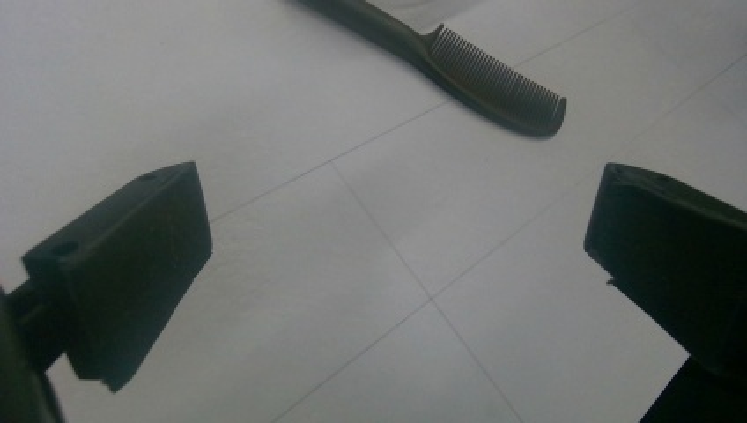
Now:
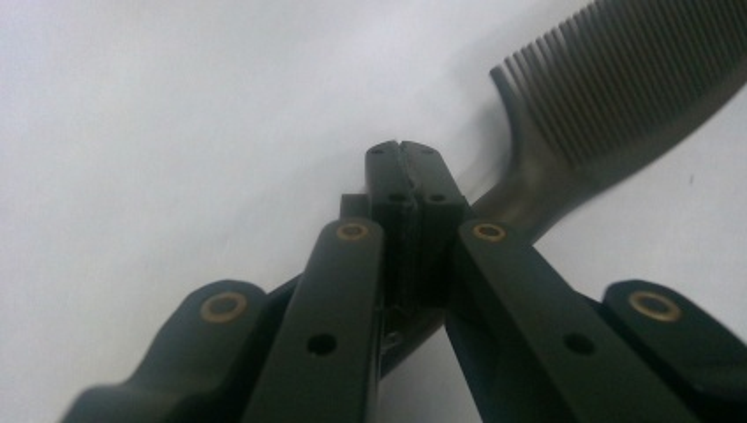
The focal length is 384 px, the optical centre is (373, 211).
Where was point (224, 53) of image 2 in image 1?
[277, 56]
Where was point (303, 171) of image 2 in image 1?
[300, 108]
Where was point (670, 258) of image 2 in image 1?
[476, 191]
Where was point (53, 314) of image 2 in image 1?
[160, 133]
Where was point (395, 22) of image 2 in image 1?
[359, 64]
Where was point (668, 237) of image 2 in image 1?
[476, 181]
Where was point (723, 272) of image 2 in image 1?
[503, 204]
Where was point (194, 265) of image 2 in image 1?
[236, 131]
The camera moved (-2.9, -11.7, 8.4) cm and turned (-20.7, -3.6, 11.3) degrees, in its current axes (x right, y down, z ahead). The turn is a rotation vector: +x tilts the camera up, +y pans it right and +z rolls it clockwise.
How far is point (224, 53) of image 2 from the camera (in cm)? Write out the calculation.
In image 1: (277, 56)
Lens distortion: small
Without the rotation = (277, 56) rotated by (20.7, 3.6, -11.3) degrees = (232, -109)
Shift in y = -109 - 53 = -162 px
Pixels from centre = -109 - 211 = -320 px
Depth = (focal length * move down - pixels from centre * move ahead) / shift = (384 * (-11.7) - (-320) * 8.4) / (-162) = (-4492.8 - (-2688)) / (-162) = -1804.8 / (-162) = 11.1 cm
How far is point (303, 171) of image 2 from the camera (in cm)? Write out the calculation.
In image 1: (300, 108)
Lens distortion: small
Without the rotation = (300, 108) rotated by (20.7, 3.6, -11.3) degrees = (277, -43)
Shift in y = -43 - 171 = -214 px
Pixels from centre = -43 - 211 = -254 px
Depth = (focal length * move down - pixels from centre * move ahead) / shift = (384 * (-11.7) - (-254) * 8.4) / (-214) = (-4492.8 - (-2133.6)) / (-214) = -2359.2 / (-214) = 11.0 cm
